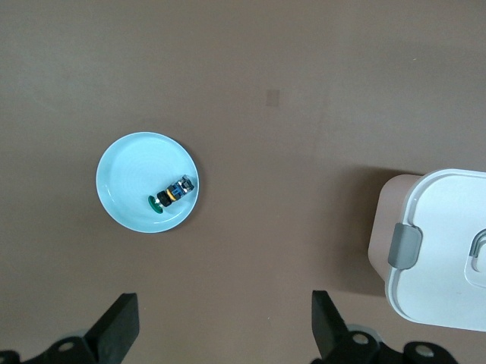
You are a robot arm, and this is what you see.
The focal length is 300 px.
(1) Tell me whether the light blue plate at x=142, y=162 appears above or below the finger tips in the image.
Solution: The light blue plate at x=142, y=162 appears above the finger tips in the image.
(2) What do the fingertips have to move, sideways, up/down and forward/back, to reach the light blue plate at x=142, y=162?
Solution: That's 7.0 inches left, 2.8 inches up and 15.0 inches forward.
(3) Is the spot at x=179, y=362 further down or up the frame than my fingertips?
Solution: The spot at x=179, y=362 is further down in the frame.
